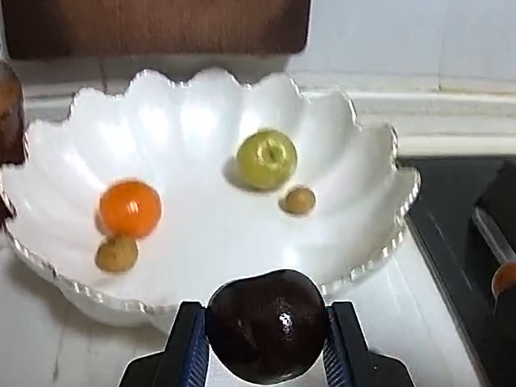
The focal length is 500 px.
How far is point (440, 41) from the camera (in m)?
0.468
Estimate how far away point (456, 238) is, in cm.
37.2
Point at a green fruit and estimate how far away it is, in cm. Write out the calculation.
Pixel: (268, 154)
Endpoints: (236, 160), (297, 160)
Size in pixels = 297 − 236 = 61 px
True size ≈ 4.7 cm
Depth = focal length × true size ÷ size in pixels = 500 × 4.7 ÷ 61 = 38.5 cm
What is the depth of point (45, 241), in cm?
29.7
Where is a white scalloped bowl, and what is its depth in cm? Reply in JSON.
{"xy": [173, 136], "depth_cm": 43.7}
